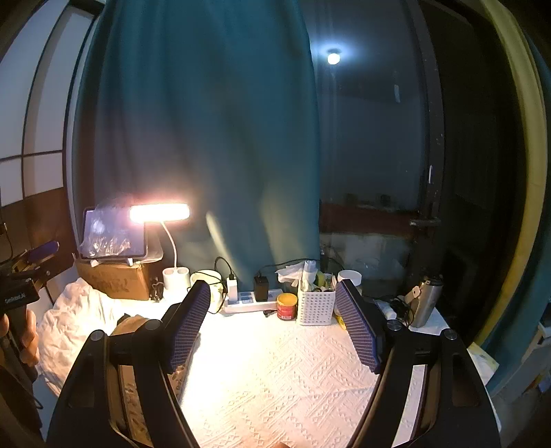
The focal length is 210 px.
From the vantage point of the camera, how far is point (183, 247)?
60.9 centimetres

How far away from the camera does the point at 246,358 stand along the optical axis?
0.420m

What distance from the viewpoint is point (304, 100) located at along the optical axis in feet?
1.180

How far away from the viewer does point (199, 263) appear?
2.122 ft

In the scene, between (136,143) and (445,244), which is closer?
(136,143)

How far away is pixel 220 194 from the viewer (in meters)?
0.501

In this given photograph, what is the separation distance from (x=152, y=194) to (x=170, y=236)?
138mm

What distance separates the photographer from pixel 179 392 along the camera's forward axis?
29.8 centimetres

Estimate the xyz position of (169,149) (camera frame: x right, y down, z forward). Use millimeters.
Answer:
(-275, -202, 488)

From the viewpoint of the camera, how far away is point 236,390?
32.9cm

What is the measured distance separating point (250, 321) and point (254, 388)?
0.731 ft

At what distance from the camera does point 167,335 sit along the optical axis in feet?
0.229

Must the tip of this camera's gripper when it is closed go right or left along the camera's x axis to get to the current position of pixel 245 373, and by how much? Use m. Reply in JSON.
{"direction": "left", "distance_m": 0.062}

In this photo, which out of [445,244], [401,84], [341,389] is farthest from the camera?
[445,244]

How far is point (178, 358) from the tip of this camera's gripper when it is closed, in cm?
7.5

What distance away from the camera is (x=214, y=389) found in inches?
12.74

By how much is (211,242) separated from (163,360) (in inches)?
21.65

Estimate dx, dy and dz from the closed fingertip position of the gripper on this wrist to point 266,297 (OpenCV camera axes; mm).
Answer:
(-23, 172, 469)

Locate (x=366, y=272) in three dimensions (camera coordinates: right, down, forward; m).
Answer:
(0.323, 0.161, 0.677)

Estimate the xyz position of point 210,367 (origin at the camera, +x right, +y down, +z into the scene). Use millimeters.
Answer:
(-140, 314, 381)

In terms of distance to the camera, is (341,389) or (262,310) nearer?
(341,389)

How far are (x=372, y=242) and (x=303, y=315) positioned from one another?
1.067ft

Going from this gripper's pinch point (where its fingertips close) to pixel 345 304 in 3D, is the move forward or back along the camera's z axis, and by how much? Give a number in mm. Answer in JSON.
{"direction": "back", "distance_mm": 25}

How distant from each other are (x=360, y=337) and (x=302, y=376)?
397 millimetres

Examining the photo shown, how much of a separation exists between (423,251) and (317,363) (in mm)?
492

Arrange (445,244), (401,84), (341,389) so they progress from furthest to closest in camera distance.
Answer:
(445,244), (401,84), (341,389)
